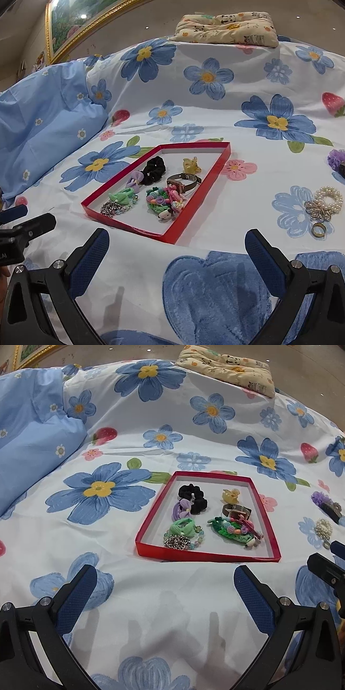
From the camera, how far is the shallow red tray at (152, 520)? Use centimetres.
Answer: 29.1 cm
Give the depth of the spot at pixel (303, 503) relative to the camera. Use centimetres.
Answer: 36.2 cm
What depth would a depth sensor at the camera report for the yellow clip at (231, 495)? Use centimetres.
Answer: 33.4 cm
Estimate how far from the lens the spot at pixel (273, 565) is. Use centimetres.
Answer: 17.7 cm
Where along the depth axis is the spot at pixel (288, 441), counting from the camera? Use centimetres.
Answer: 54.0 cm
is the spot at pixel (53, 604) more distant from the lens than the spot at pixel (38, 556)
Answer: no
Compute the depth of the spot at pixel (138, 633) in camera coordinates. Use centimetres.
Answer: 11.0 cm
